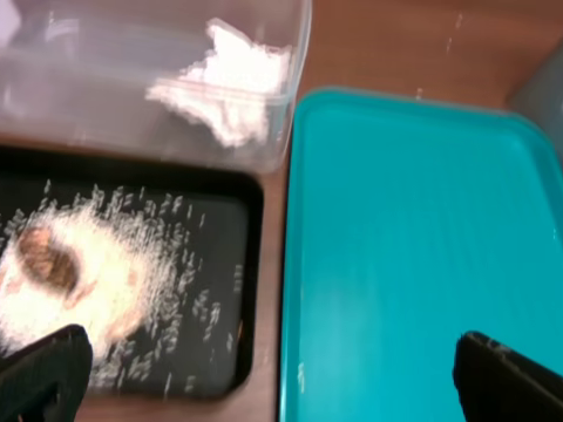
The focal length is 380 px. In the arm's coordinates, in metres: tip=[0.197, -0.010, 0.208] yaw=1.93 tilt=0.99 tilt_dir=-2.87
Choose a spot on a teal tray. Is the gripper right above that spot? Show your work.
Teal tray: pixel (439, 251)
Going straight down, the gripper lands at: (231, 403)
Offset right in the picture ~ 0.190 m
Offset up in the picture ~ 0.135 m
Picture right, in the arm's axes = (cos(yaw), sin(yaw)) = (cos(1.93), sin(1.93)) = (-0.352, 0.936)
Picture up, in the arm's axes = (-sin(yaw), cos(yaw)) = (-0.936, -0.352)
Move = offset right * picture right + offset up * picture up = 0.190 * (-0.352, 0.936) + 0.135 * (-0.936, -0.352) = (-0.193, 0.130) m
Goal = tip + move = (0.197, -0.010) + (-0.193, 0.130) = (0.004, 0.120) m
Distance to move = sqrt((-0.193)**2 + 0.130**2) = 0.233 m
Lined up (within 0.02 m)? 0.233 >= 0.02, so no
